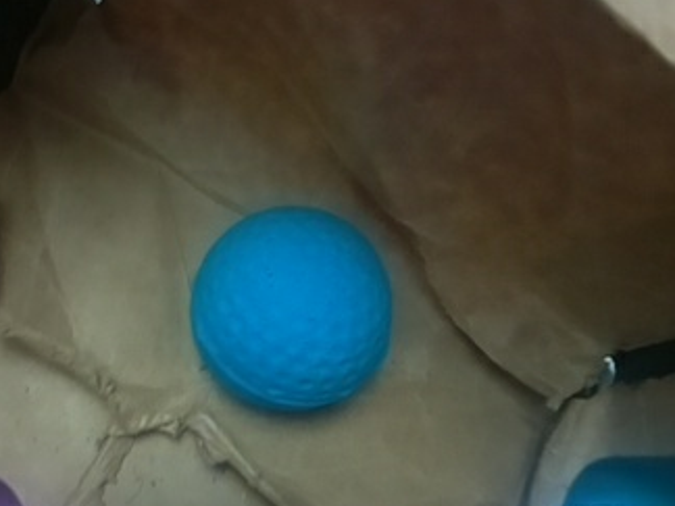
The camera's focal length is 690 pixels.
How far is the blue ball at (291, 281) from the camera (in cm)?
14.1
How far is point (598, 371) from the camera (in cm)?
15.0
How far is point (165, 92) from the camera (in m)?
0.17
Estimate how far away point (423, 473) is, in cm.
15.5
